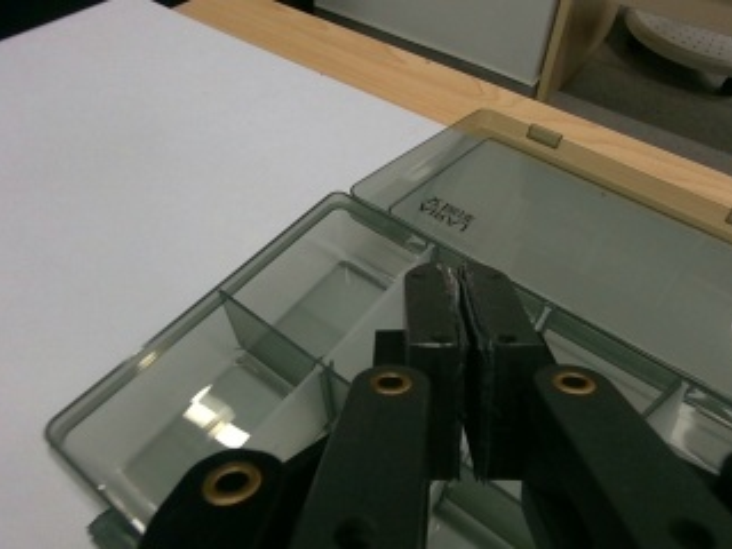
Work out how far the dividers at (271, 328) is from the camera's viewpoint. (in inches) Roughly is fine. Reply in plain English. From where the picture was taken, the dividers at (271, 328) is about 7 inches away.
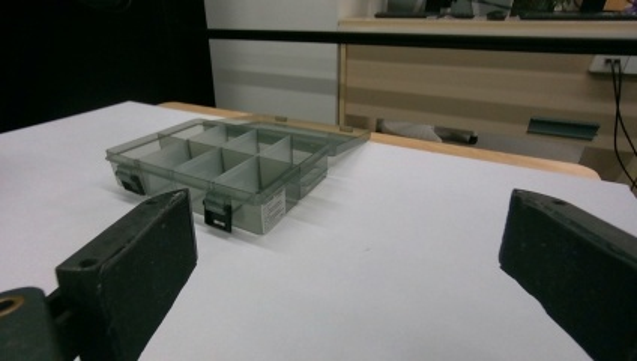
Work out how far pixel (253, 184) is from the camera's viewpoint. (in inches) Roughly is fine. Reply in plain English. From where the picture was taken, pixel (253, 184) is about 13 inches away.
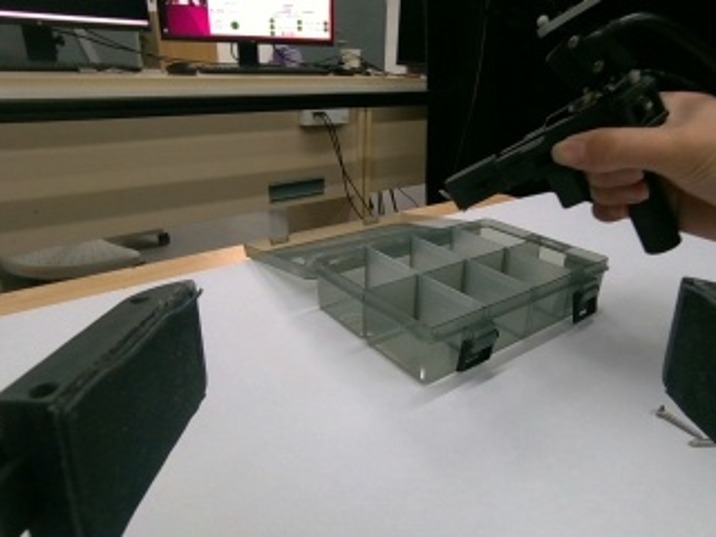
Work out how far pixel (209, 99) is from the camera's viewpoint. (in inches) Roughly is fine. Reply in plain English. From where the picture was taken, pixel (209, 99) is about 49 inches away.
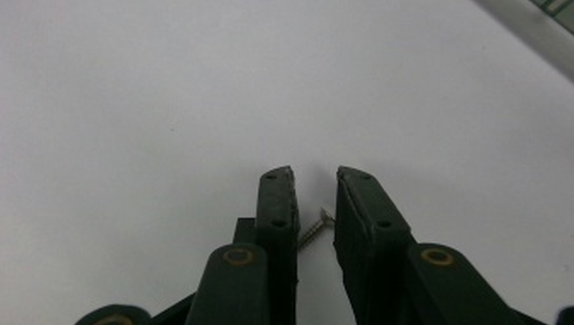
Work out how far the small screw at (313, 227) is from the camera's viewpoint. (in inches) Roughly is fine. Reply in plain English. From where the picture was taken, the small screw at (313, 227) is about 4 inches away.
